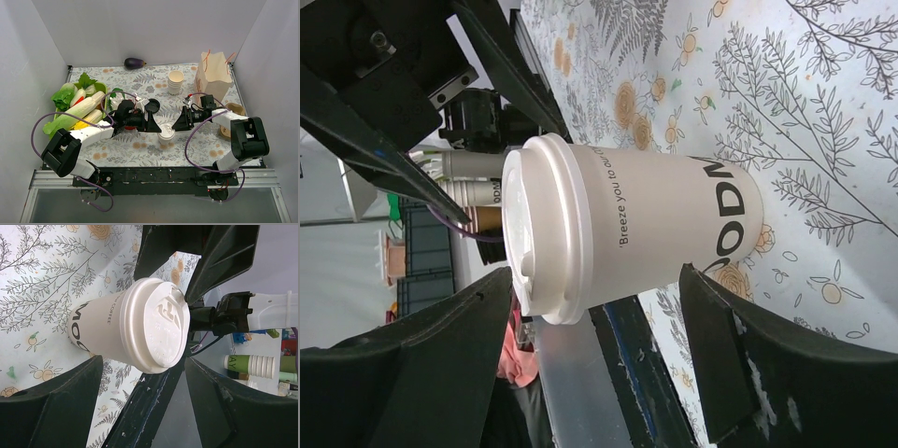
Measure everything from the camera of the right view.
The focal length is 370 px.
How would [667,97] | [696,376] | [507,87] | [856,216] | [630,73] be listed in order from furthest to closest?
[630,73] → [667,97] → [507,87] → [856,216] → [696,376]

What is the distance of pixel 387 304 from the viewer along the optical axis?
8.402ft

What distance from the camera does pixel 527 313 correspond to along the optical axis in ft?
0.525

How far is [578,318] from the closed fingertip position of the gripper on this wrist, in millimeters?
25

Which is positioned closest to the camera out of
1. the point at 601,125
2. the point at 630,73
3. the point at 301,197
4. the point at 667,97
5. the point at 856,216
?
the point at 856,216

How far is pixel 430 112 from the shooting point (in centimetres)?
22.6

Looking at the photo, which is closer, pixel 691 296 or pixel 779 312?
pixel 691 296

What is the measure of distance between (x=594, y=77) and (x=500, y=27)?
20.6 centimetres

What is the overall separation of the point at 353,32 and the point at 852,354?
0.244m

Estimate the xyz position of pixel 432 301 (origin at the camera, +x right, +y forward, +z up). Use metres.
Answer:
(-1.071, 2.353, -0.470)

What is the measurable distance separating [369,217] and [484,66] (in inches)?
130.37

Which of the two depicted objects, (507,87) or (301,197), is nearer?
(507,87)

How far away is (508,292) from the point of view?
14.5 cm

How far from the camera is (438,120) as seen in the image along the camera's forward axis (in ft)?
0.762

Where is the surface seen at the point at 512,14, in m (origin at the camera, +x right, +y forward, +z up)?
(-0.172, 0.721, 0.424)

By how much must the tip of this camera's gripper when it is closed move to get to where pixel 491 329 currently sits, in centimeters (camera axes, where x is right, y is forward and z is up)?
(-3.5, -2.8, -1.5)

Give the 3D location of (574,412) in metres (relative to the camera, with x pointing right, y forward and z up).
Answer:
(-0.041, 0.590, -0.298)

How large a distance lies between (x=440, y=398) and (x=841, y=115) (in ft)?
0.579

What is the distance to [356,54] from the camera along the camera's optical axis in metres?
0.191

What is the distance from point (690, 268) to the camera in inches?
5.47

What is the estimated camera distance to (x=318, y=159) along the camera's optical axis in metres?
3.214

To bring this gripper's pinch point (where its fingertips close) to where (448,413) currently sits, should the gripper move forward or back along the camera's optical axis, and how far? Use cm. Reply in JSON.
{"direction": "back", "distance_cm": 6.1}

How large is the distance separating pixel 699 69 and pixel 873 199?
13.3 cm

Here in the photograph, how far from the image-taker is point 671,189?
16.8 cm

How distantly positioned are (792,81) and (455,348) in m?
0.180

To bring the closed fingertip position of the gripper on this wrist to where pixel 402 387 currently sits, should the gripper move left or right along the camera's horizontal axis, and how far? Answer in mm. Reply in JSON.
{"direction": "left", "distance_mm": 35}
